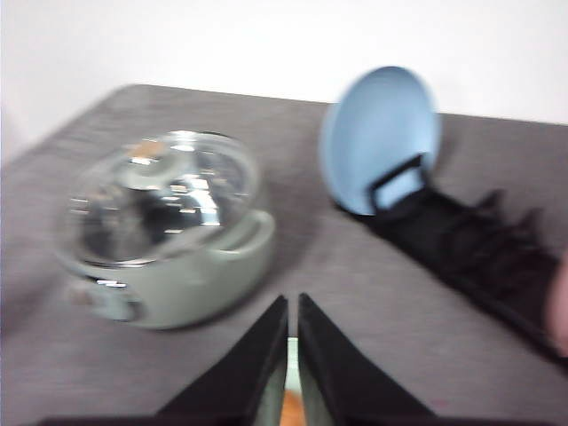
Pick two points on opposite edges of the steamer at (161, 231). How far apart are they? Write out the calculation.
True size ≈ 23.7 cm
Edges: (61, 262), (267, 200)
Size in pixels = √((267 − 61)² + (262 − 200)²) = 215 px
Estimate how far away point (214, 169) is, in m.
0.552
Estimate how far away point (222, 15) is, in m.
0.826
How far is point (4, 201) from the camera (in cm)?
74.1
